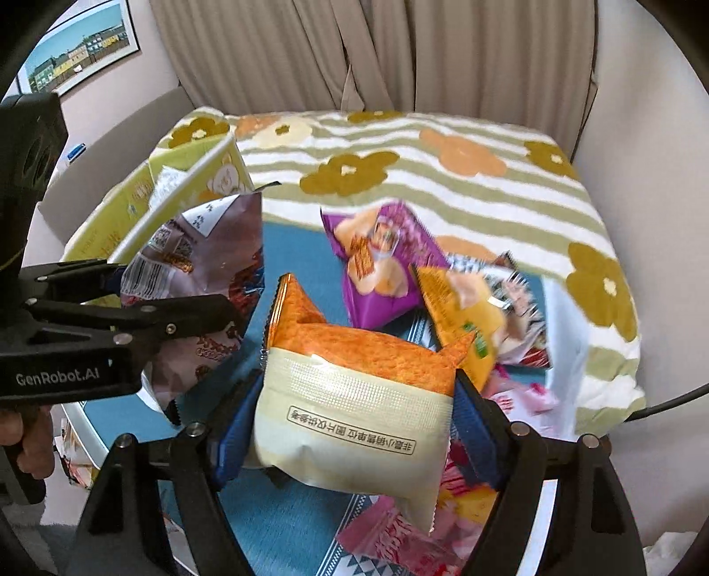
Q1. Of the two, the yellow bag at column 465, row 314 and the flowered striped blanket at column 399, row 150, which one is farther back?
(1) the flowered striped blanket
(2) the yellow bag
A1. 1

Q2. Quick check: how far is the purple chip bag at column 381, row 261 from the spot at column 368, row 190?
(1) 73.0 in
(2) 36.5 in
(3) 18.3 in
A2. 3

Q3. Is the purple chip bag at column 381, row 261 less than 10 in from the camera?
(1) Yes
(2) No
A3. 1

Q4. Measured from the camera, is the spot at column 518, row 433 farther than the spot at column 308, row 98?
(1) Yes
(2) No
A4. 2

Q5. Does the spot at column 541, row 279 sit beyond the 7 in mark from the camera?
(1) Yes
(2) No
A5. 1

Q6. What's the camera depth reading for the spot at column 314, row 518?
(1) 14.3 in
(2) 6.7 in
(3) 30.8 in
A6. 2

